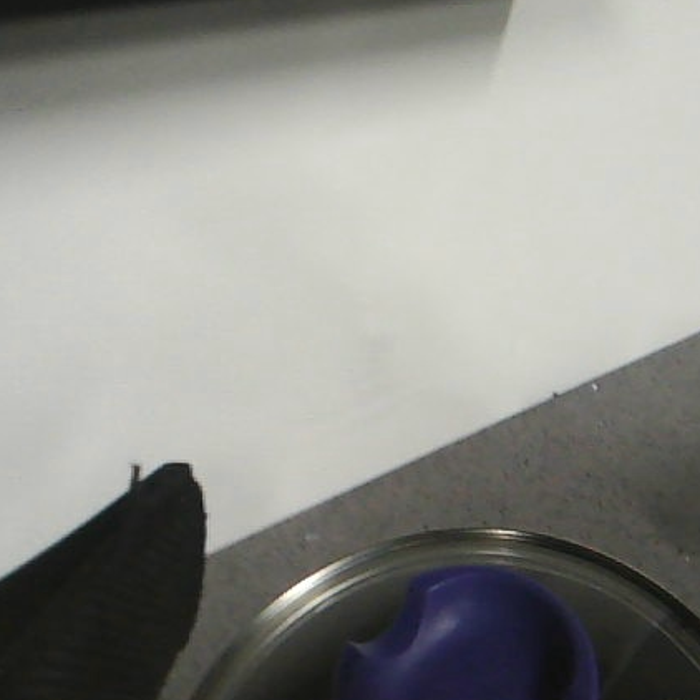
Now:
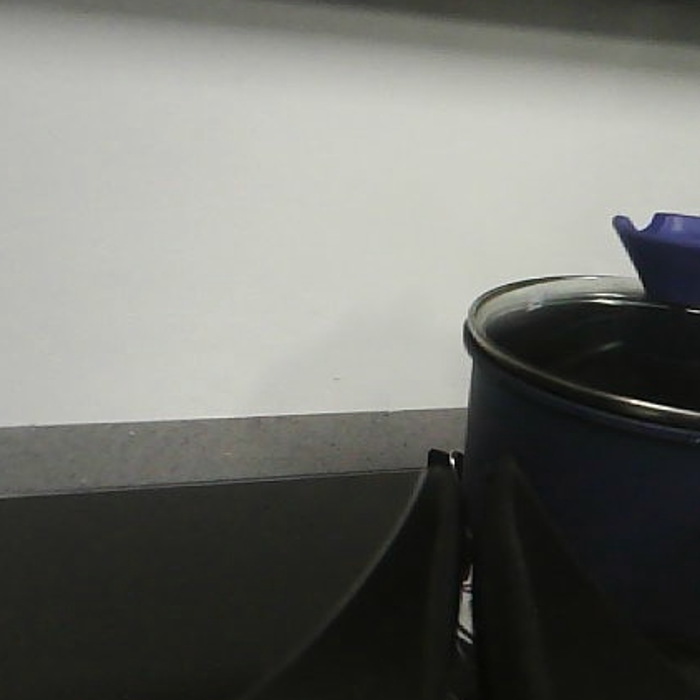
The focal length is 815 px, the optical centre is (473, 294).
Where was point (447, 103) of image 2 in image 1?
[86, 190]
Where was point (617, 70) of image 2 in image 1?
[340, 71]
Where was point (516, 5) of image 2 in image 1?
[154, 18]
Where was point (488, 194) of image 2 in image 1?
[195, 288]
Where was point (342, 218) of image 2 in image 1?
out of view
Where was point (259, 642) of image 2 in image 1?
out of view
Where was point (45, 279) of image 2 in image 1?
out of view
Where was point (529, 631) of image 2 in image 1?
on the gripper
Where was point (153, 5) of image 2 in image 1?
out of view
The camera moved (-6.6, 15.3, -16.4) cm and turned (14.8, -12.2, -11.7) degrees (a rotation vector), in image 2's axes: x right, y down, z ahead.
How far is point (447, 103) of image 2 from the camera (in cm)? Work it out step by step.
Match in image 1: (86, 190)
Lens distortion: small
Without the rotation = (86, 190) rotated by (-14.8, 12.2, 11.7) degrees = (290, 347)
Parallax in y = 347 - 103 = 244 px
Pixels from centre = 347 - 294 = 53 px
Depth = (focal length · move down - pixels from centre · move ahead) / parallax = (815 · 15.3 - 53 · (-16.4)) / 244 = (12469.5 - (-869.2)) / 244 = 13338.7 / 244 = 54.7 cm
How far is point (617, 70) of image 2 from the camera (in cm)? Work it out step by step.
Match in image 1: (340, 71)
Lens distortion: small
Without the rotation = (340, 71) rotated by (-14.8, 12.2, 11.7) degrees = (541, 283)
Parallax in y = 283 - 70 = 213 px
Pixels from centre = 283 - 294 = -11 px
Depth = (focal length · move down - pixels from centre · move ahead) / parallax = (815 · 15.3 - (-11) · (-16.4)) / 213 = (12469.5 - 180.4) / 213 = 12289.1 / 213 = 57.7 cm
